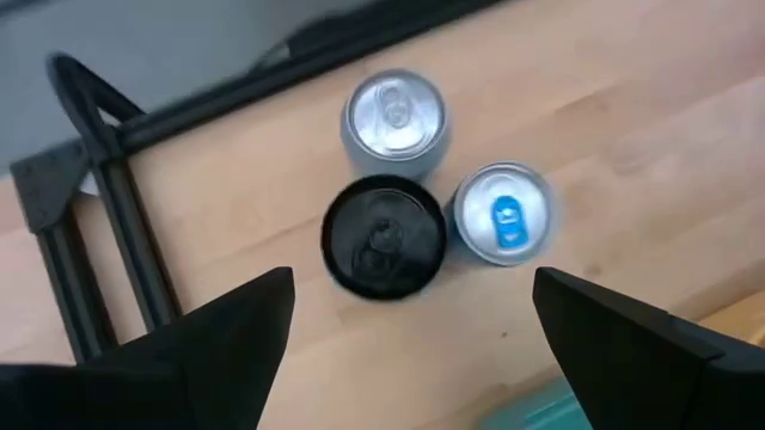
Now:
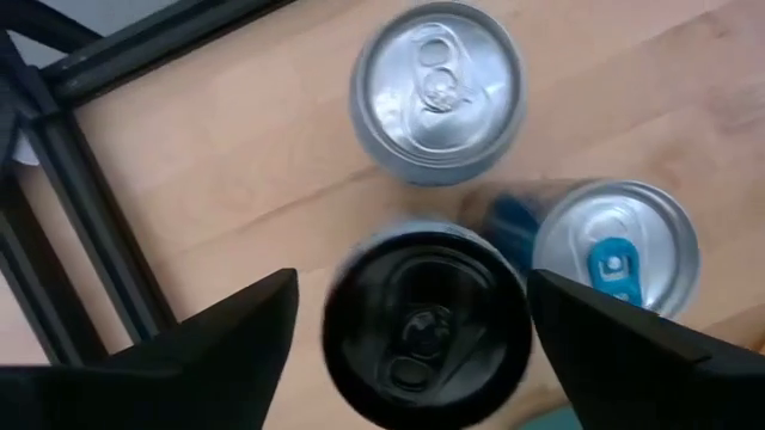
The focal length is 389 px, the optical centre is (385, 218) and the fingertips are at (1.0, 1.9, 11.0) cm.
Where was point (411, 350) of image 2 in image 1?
[374, 247]
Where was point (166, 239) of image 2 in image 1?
[187, 257]
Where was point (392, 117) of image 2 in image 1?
[368, 132]
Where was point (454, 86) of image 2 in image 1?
[405, 113]
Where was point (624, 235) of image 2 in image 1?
[511, 194]
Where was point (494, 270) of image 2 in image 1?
[423, 204]
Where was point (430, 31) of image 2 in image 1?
[390, 83]
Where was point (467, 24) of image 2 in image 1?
[412, 81]
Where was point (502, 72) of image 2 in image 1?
[434, 107]
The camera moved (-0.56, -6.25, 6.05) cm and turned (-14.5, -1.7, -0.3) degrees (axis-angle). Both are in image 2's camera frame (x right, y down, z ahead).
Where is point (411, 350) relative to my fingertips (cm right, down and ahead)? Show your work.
In image 1: (374, 247)
Lens distortion: small
Without the rotation = (374, 247) rotated by (14.5, 1.7, 0.3) degrees = (386, 148)
Shift in y = 148 - 350 = -202 px
Pixels from centre = 148 - 218 = -70 px
Depth = (focal length · move down - pixels from centre · move ahead) / shift = (389 · (-6.25) - (-70) · 6.05) / (-202) = (-2431.25 - (-423.5)) / (-202) = -2007.75 / (-202) = 9.9 cm
Right of the camera = (x - centre x) · depth / focal length = (411 - 385) · 9.9 / 389 = 0.7 cm
Down from the camera = (y - centre y) · depth / focal length = (350 - 218) · 9.9 / 389 = 3.4 cm
Offset = (right, down, depth) - fingertips = (0.7, 3.4, 9.9) - (1.0, 1.9, 11.0) = (-0.3, 1.5, -1.1) cm
Between the fingers? maybe
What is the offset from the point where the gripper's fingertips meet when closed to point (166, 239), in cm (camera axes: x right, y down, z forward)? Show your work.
In image 1: (187, 257)
Lens distortion: small
Without the rotation = (187, 257) rotated by (14.5, 1.7, 0.3) degrees = (200, 157)
Shift in y = 157 - 239 = -82 px
Pixels from centre = 157 - 218 = -61 px
Depth = (focal length · move down - pixels from centre · move ahead) / shift = (389 · (-6.25) - (-61) · 6.05) / (-82) = (-2431.25 - (-369.05)) / (-82) = -2062.2 / (-82) = 25.1 cm
Right of the camera ≈ -14.3 cm
Down from the camera ≈ 1.3 cm
Offset = (right, down, depth) - fingertips = (-14.3, 1.3, 25.1) - (1.0, 1.9, 11.0) = (-15.3, -0.6, 14.1) cm
Between the fingers? no
